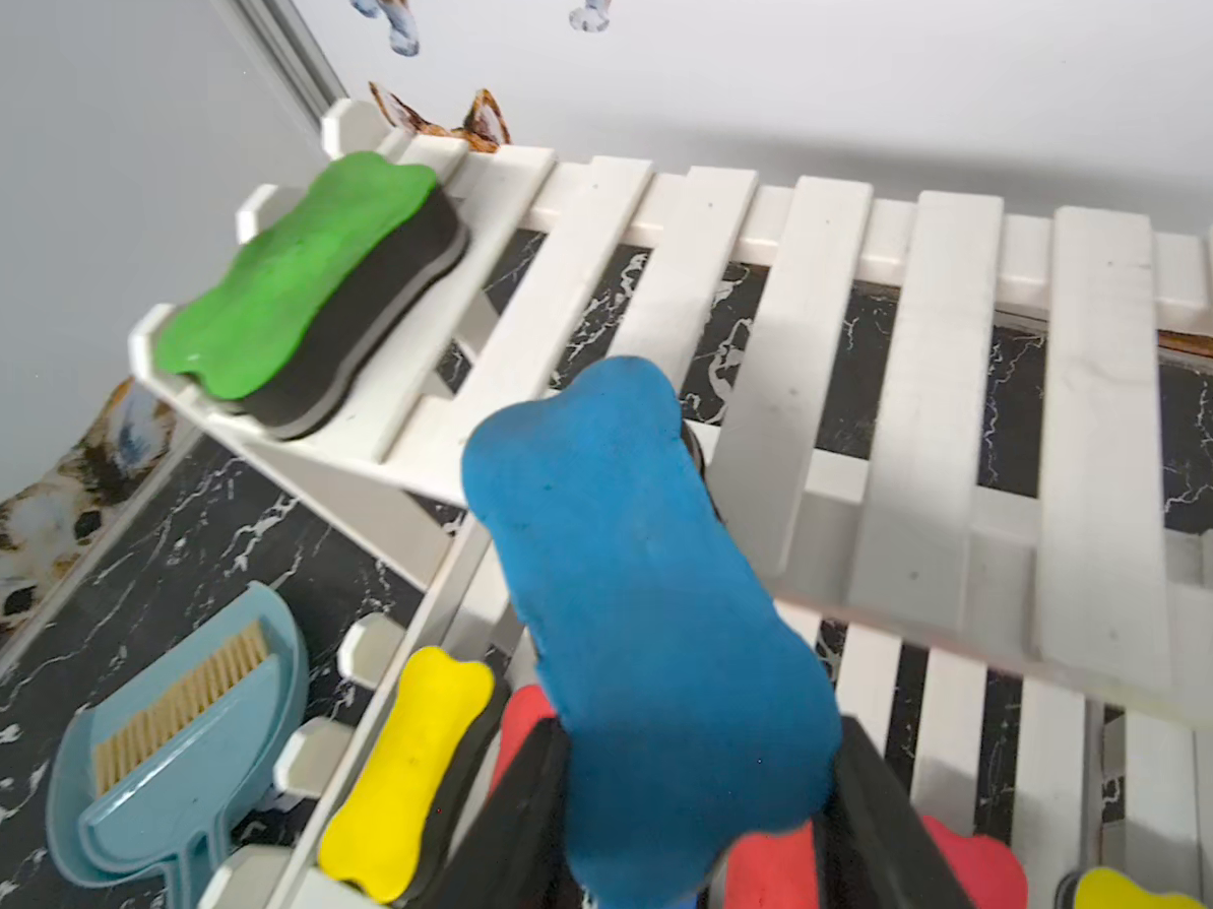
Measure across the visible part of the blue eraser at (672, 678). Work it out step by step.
Real size ≈ 7.2 cm
Edges: (587, 368), (721, 853)
Apparent size = sqrt((721 - 587)^2 + (853 - 368)^2) = 503 px
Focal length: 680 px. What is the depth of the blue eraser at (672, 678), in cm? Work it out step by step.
Depth = focal length * real size / apparent size = 680 * 7.2 / 503 = 9.7 cm
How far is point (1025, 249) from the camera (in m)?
0.16
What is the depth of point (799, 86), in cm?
44.6
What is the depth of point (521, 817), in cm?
7.1
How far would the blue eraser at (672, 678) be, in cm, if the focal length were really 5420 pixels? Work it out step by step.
Depth = focal length * real size / apparent size = 5420 * 7.2 / 503 = 77.6 cm
